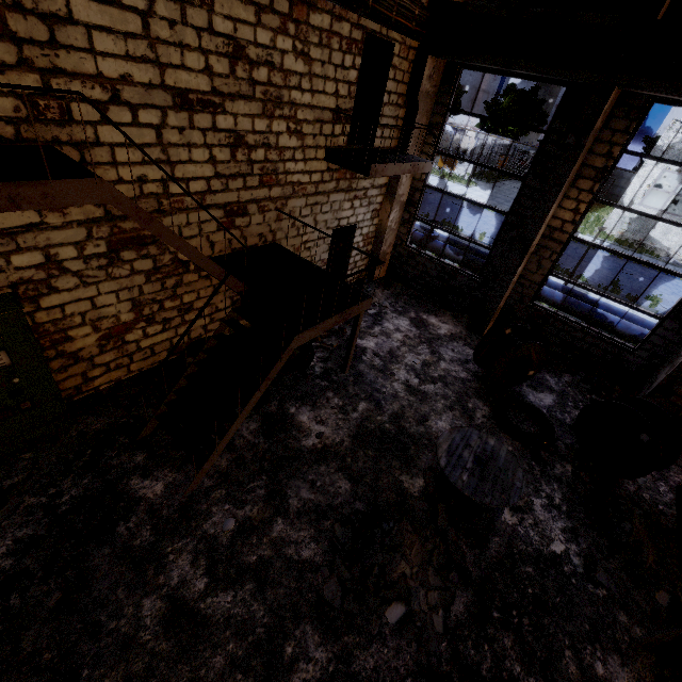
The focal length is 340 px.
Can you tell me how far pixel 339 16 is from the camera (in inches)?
261

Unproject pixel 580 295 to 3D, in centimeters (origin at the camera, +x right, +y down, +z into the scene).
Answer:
(913, -173, 1301)

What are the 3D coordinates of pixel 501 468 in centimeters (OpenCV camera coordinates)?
(285, 226, 606)

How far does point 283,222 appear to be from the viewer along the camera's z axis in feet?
27.0

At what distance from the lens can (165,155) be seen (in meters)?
5.51

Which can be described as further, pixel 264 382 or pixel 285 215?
pixel 285 215

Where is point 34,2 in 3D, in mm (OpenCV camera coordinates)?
(-3362, -3713, 3742)

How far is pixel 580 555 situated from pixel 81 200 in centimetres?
895

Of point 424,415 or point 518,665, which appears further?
point 424,415

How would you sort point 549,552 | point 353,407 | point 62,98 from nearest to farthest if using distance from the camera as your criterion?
point 62,98 < point 549,552 < point 353,407

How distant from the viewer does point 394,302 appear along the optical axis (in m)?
11.7

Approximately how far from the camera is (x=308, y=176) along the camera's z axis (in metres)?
8.10

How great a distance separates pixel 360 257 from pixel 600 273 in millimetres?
16180

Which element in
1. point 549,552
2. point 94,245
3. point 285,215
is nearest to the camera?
point 94,245

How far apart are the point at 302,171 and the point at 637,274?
75.1ft

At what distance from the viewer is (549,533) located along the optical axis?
603 cm

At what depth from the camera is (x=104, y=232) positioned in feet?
17.7

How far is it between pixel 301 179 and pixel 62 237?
4.88m

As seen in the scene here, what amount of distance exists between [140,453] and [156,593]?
88.1 inches

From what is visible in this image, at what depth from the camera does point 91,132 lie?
466cm

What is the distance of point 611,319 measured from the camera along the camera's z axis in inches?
465

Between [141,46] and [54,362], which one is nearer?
[141,46]

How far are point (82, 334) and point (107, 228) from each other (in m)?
1.92
